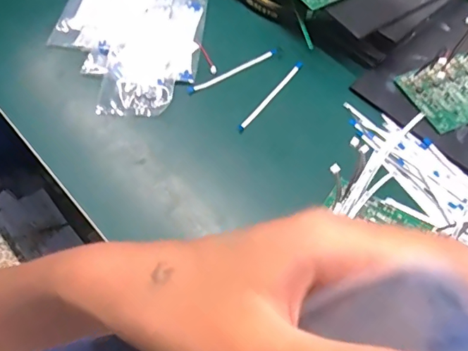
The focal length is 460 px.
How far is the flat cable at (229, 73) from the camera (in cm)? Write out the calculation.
Opposite edges: (187, 92), (277, 51)
Actual size ≈ 11.3 cm
Size in pixels = √((277 − 187)² + (92 − 51)²) = 99 px
Distance from the camera = focal length × actual size / size in pixels = 460 × 11.3 / 99 = 52.5 cm
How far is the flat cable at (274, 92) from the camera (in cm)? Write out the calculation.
Opposite edges: (301, 63), (239, 131)
Actual size ≈ 10.2 cm
Size in pixels = √((301 − 239)² + (131 − 63)²) = 92 px
Distance from the camera = focal length × actual size / size in pixels = 460 × 10.2 / 92 = 51.0 cm
